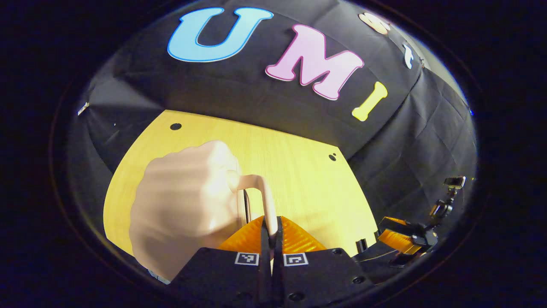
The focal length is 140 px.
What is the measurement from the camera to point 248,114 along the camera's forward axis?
59.3cm

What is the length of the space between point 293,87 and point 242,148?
1.180ft

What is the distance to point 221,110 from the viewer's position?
54.9 cm

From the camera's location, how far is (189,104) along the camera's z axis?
481 mm

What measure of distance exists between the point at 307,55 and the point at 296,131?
0.451 metres

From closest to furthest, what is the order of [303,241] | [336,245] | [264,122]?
[303,241]
[336,245]
[264,122]

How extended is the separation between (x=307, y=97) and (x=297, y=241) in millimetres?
613

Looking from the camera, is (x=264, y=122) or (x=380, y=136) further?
(x=380, y=136)

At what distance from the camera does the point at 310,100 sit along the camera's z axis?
57.2 cm

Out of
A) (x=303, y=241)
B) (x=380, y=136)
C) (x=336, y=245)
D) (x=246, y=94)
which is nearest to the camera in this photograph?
(x=303, y=241)

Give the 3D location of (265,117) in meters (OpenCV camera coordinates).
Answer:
(-0.053, -0.210, 0.625)

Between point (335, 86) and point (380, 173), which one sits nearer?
point (335, 86)

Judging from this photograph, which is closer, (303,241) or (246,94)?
(303,241)

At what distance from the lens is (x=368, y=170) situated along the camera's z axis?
939 millimetres

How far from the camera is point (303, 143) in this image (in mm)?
772

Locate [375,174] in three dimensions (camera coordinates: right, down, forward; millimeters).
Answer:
(803, 164, 898)

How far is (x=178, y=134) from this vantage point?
44.7 cm

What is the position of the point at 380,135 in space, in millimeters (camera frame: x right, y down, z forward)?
(793, -187, 827)

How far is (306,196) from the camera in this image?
50.2 centimetres

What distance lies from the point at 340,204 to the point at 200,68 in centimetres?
86.2

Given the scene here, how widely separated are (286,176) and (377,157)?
2.719 ft

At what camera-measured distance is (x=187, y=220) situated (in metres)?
0.103

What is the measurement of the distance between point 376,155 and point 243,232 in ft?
3.696
